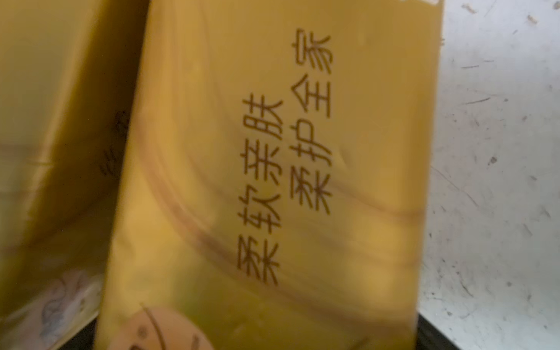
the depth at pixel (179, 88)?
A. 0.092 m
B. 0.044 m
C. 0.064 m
C
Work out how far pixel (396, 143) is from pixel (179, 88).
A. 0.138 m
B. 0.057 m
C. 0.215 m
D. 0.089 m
B
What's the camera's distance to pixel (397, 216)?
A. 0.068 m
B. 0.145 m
A
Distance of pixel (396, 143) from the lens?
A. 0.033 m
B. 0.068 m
B
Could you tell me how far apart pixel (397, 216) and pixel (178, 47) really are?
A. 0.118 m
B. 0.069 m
B
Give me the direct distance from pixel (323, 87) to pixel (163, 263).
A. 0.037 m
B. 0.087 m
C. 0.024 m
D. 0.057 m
D
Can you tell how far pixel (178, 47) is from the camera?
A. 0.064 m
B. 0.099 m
A
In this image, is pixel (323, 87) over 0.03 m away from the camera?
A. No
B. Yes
B
